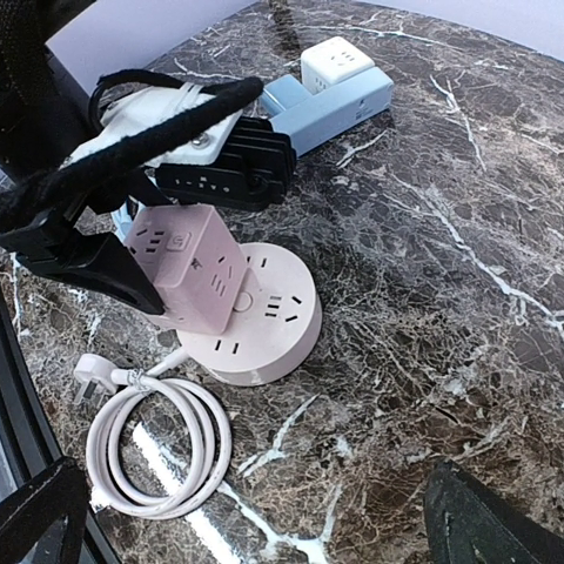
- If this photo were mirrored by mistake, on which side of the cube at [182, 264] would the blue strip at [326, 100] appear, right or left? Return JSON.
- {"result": "left"}
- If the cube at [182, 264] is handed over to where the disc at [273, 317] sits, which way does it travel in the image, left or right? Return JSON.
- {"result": "right"}
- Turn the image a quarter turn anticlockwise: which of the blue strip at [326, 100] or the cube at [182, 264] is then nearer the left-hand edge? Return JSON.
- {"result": "the blue strip"}
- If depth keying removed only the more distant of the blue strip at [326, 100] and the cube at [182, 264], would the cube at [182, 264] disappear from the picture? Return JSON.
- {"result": "no"}
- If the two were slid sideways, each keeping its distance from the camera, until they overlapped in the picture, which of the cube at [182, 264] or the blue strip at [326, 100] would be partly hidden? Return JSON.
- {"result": "the blue strip"}
